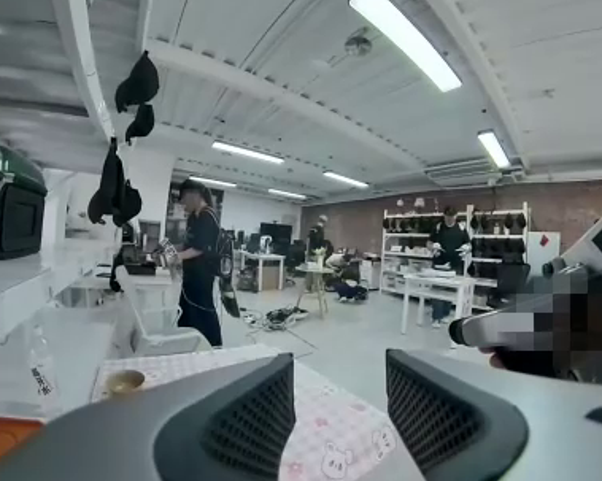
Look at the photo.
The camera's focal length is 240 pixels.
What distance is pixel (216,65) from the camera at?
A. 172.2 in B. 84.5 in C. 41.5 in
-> B
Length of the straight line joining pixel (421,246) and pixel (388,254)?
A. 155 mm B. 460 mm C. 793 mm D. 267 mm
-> C
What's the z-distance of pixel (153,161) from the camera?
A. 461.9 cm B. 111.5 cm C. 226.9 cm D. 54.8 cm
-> A
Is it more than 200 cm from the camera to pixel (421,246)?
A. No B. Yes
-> B
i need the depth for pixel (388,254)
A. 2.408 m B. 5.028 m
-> B
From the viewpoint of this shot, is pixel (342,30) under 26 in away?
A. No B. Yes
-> A
